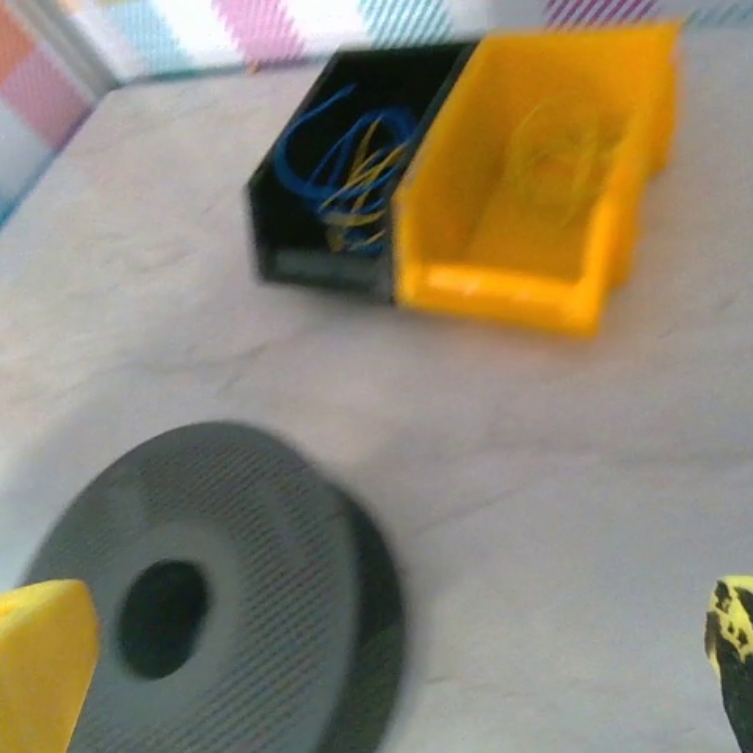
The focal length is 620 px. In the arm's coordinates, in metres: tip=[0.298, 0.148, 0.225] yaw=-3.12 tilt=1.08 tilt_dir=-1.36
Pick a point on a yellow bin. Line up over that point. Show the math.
Yellow bin: pixel (516, 196)
Going straight down, the gripper lands at: (566, 724)
Gap right in the image ≈ 0.019 m, after correcting for the viewing angle (in raw pixels, the point is left of the landing spot)
Gap up in the image ≈ 0.309 m
Image right, in the arm's axes = (cos(yaw), sin(yaw)) = (cos(-3.12), sin(-3.12)) = (-1.000, -0.022)
Image up, in the arm's axes = (-sin(yaw), cos(yaw)) = (0.022, -1.000)
Move = gap right * image right + gap up * image up = 0.019 * (-1.000, -0.022) + 0.309 * (0.022, -1.000) = (-0.012, -0.309) m
Goal = tip + move = (0.298, 0.148) + (-0.012, -0.309) = (0.286, -0.161) m
Distance to move = sqrt((-0.012)^2 + (-0.309)^2) = 0.309 m
Lined up before the move (within 0.02 m)? 0.309 >= 0.02, so no
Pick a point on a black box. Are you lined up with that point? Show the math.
Black box: pixel (405, 77)
Going straight down, the gripper lands at: (566, 724)
Gap right in the image ≈ -0.040 m
Gap up in the image ≈ 0.401 m
Image right, in the arm's axes = (cos(yaw), sin(yaw)) = (cos(-3.12), sin(-3.12)) = (-1.000, -0.022)
Image up, in the arm's axes = (-sin(yaw), cos(yaw)) = (0.022, -1.000)
Move = gap right * image right + gap up * image up = -0.040 * (-1.000, -0.022) + 0.401 * (0.022, -1.000) = (0.049, -0.400) m
Goal = tip + move = (0.298, 0.148) + (0.049, -0.400) = (0.347, -0.252) m
Distance to move = sqrt(0.049^2 + (-0.400)^2) = 0.403 m
Lined up (within 0.02 m)? 0.403 >= 0.02, so no
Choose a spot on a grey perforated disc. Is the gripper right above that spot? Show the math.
Grey perforated disc: pixel (210, 548)
Going straight down, the gripper lands at: (566, 724)
Gap right in the image ≈ -0.145 m
Gap up in the image ≈ 0.073 m
Image right, in the arm's axes = (cos(yaw), sin(yaw)) = (cos(-3.12), sin(-3.12)) = (-1.000, -0.022)
Image up, in the arm's axes = (-sin(yaw), cos(yaw)) = (0.022, -1.000)
Move = gap right * image right + gap up * image up = -0.145 * (-1.000, -0.022) + 0.073 * (0.022, -1.000) = (0.147, -0.070) m
Goal = tip + move = (0.298, 0.148) + (0.147, -0.070) = (0.445, 0.078) m
Distance to move = sqrt(0.147^2 + (-0.070)^2) = 0.163 m
Lined up (within 0.02 m)? 0.163 >= 0.02, so no
